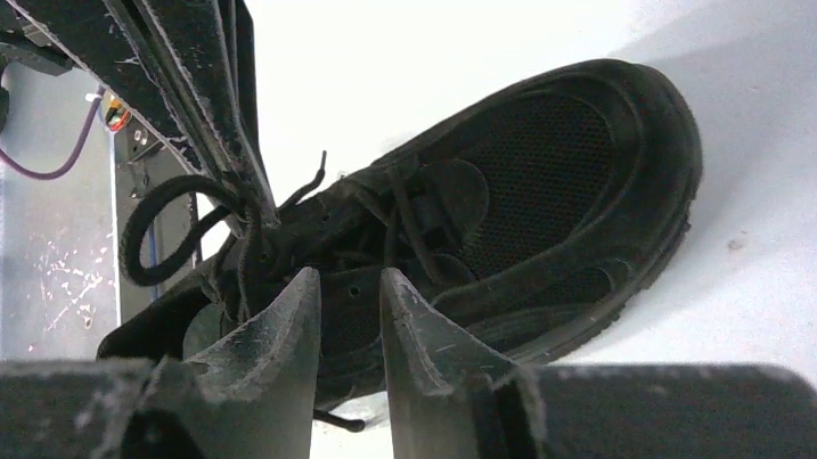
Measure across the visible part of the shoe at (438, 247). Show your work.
Actual span: about 25.7 cm
Endpoints: (101, 344), (700, 173)
Span in pixels = sqrt((700 - 101)^2 + (344 - 173)^2) = 623 px
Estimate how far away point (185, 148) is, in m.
0.139
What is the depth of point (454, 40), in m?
0.258
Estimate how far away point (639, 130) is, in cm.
14.4
